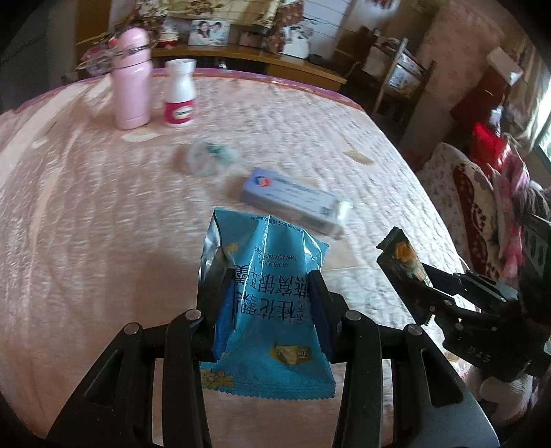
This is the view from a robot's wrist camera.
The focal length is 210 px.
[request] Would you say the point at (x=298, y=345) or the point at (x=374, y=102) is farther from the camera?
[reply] The point at (x=374, y=102)
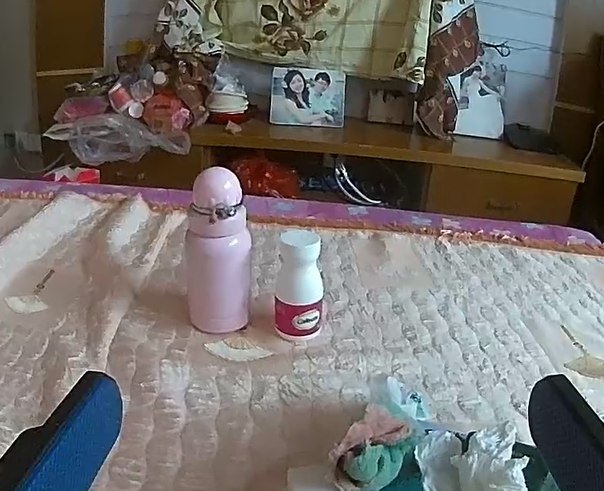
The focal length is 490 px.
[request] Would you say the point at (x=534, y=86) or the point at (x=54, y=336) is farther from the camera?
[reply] The point at (x=534, y=86)
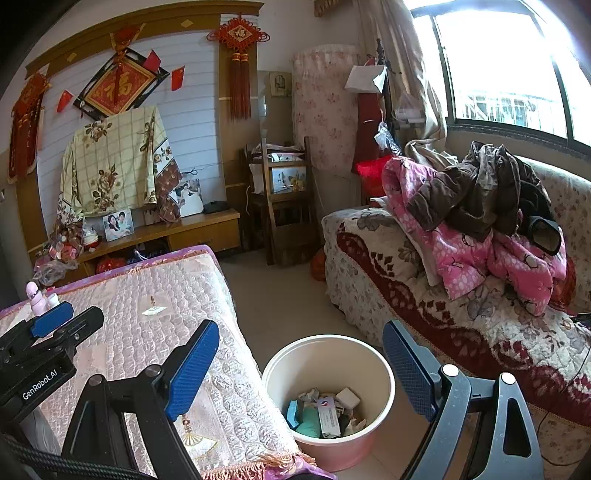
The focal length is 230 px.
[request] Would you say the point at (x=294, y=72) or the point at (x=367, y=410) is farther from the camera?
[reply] The point at (x=294, y=72)
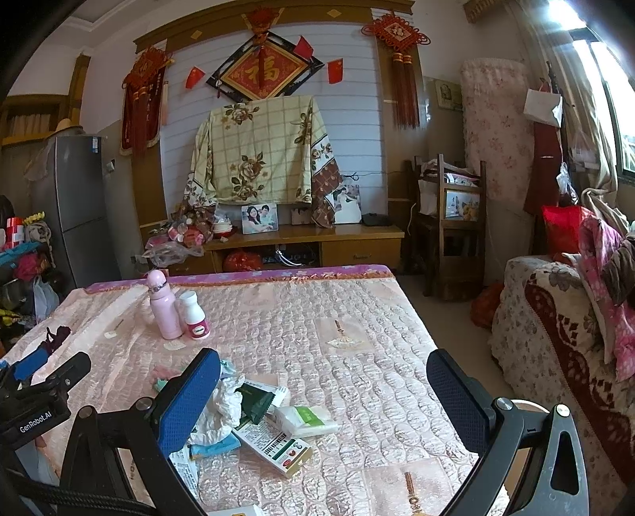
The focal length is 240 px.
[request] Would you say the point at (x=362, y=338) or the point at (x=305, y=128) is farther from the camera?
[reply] The point at (x=305, y=128)
